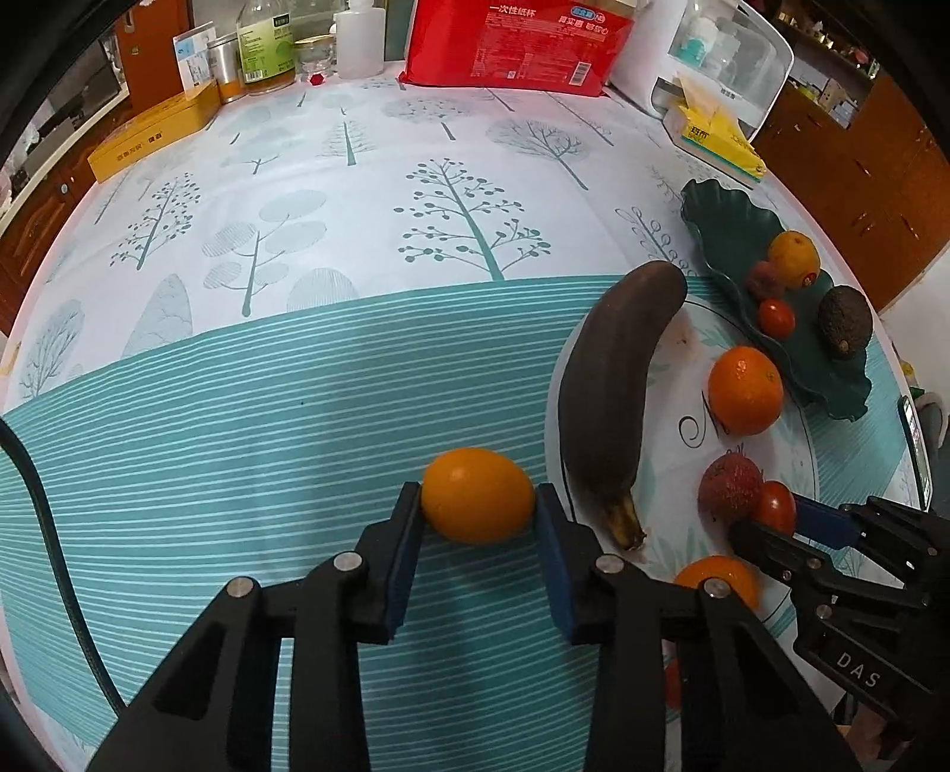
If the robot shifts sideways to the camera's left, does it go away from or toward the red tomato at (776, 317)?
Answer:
away from
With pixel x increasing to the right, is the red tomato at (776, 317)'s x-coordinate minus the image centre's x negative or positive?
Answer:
positive
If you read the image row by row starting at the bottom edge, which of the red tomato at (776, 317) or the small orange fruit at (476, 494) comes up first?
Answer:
the small orange fruit
